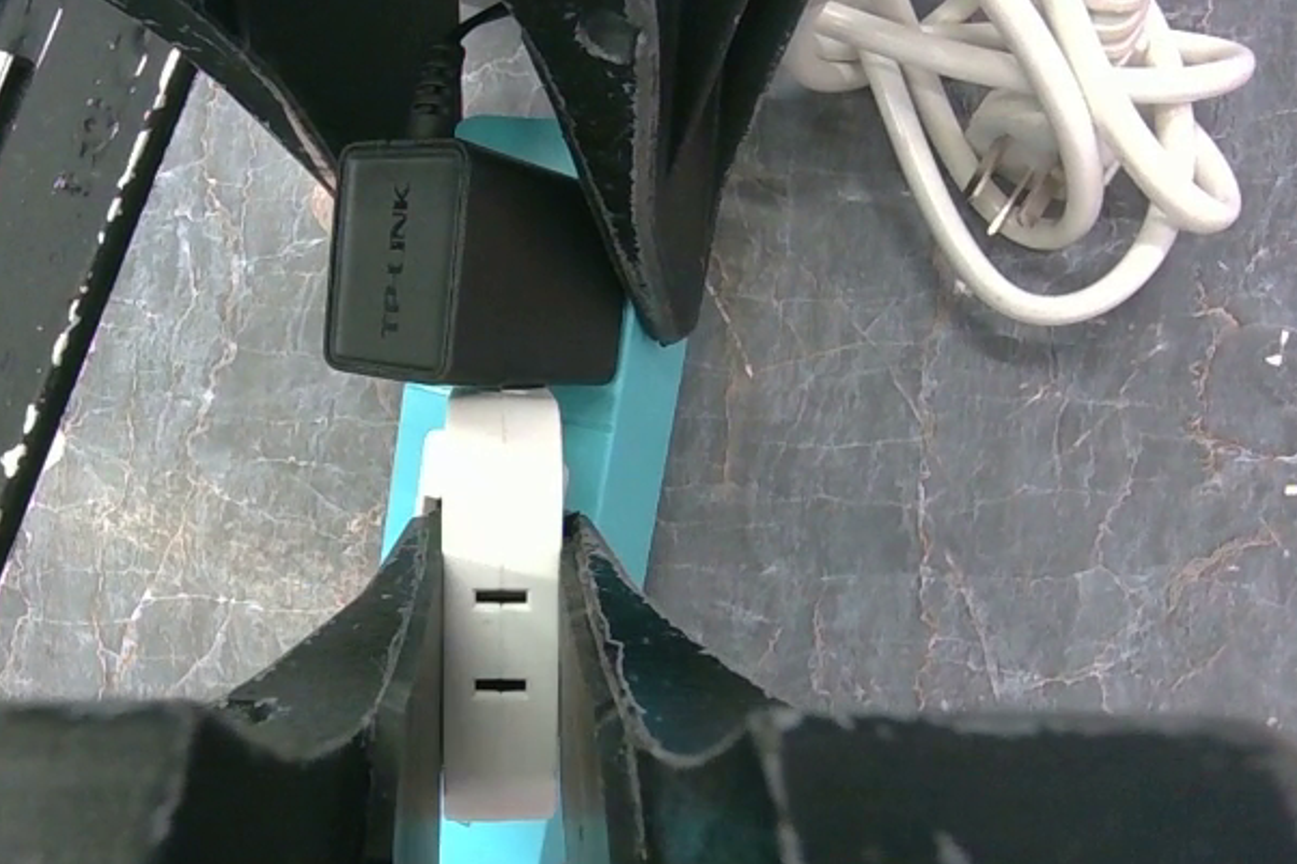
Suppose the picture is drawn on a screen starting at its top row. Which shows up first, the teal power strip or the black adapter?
the black adapter
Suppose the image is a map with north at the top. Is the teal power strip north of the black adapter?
no
